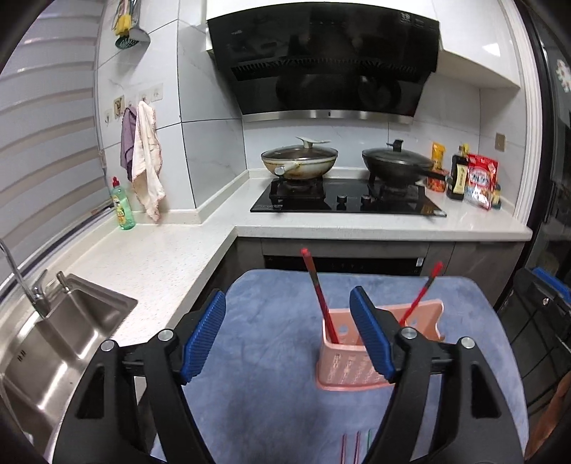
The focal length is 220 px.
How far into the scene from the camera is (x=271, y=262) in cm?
77.7

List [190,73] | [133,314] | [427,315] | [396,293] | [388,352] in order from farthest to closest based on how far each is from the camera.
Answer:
[190,73] > [396,293] > [133,314] > [427,315] > [388,352]

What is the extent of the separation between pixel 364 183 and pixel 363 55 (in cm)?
61.4

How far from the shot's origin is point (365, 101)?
0.861 m

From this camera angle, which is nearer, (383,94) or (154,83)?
(154,83)

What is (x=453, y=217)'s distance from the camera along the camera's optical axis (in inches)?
26.60

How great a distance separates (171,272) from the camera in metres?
0.497

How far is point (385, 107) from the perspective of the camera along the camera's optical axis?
86.6 cm

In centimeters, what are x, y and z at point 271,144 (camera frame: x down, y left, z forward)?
(-48.0, 8.0, 113.5)

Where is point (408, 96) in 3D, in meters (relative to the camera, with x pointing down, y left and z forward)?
(-0.640, -0.576, 0.772)

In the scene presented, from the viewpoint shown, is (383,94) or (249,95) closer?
(383,94)

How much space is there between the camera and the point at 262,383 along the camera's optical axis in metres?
0.309

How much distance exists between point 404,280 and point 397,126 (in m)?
0.885

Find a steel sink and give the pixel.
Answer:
[68, 339]

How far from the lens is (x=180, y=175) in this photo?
2.175 feet

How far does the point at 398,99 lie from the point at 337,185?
21.43 inches

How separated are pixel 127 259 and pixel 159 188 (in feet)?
0.851

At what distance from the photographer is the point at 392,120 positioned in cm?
92.2
